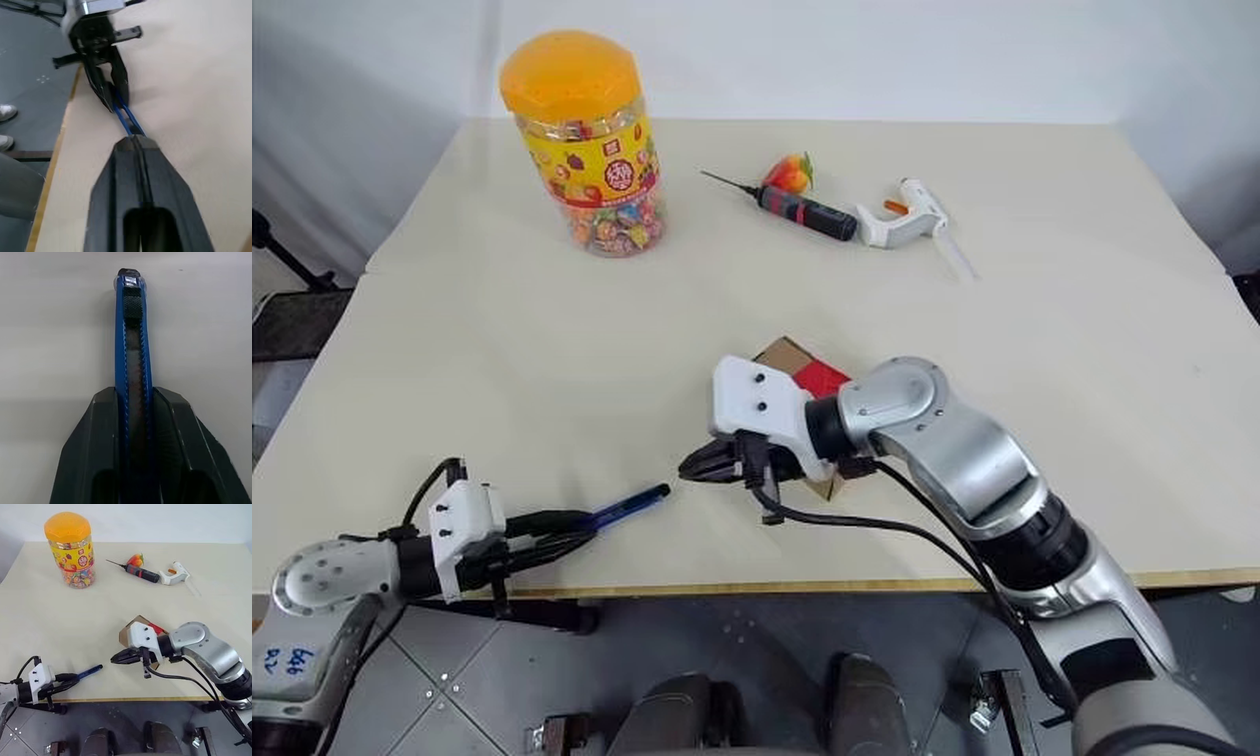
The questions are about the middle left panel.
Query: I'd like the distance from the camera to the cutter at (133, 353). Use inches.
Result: 4
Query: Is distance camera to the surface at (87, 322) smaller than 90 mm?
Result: nope
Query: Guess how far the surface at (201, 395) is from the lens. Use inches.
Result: 4
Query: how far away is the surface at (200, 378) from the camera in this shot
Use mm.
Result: 108
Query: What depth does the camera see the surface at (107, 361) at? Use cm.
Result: 11
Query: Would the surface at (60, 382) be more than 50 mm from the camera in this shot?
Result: yep
